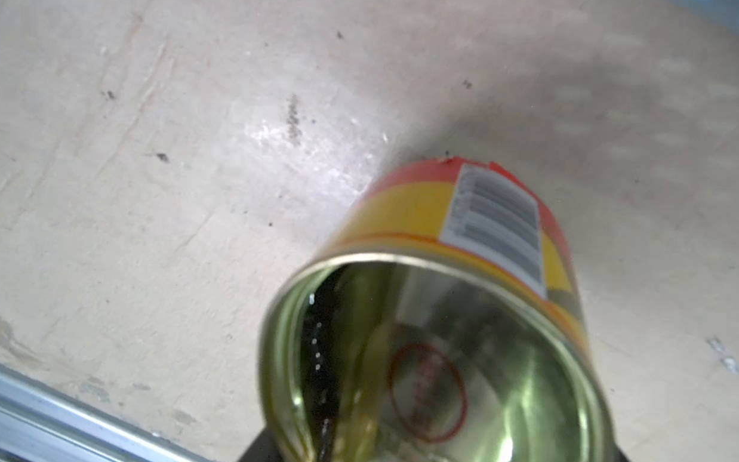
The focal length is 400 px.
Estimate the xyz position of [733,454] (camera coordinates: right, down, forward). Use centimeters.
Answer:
(13.2, 7.6, 13.4)

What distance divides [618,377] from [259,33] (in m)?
0.153

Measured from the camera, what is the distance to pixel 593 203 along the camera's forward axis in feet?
0.361

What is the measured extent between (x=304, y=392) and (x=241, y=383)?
0.105 m

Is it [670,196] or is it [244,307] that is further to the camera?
[244,307]

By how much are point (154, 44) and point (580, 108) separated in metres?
0.121

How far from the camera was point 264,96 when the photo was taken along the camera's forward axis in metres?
0.120

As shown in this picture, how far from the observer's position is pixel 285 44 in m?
0.113

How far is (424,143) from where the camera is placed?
0.114 m

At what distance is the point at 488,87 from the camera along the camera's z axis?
0.104 m

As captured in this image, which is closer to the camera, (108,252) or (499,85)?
(499,85)

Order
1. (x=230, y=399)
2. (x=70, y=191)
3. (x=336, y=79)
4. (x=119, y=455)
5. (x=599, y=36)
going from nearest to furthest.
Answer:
(x=599, y=36) < (x=336, y=79) < (x=70, y=191) < (x=230, y=399) < (x=119, y=455)

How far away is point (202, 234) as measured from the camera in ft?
0.473

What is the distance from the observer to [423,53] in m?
0.105

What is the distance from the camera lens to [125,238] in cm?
15.1

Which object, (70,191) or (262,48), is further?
(70,191)

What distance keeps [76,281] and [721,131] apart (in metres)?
0.213

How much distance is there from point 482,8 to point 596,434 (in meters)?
0.091

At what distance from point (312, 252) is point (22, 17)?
0.337 feet

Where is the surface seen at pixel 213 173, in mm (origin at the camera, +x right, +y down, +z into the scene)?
(-47, -17, 134)

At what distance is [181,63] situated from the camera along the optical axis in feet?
0.399

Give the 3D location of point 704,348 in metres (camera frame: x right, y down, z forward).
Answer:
(0.110, 0.036, 0.120)

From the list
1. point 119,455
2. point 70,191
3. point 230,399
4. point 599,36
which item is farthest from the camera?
point 119,455
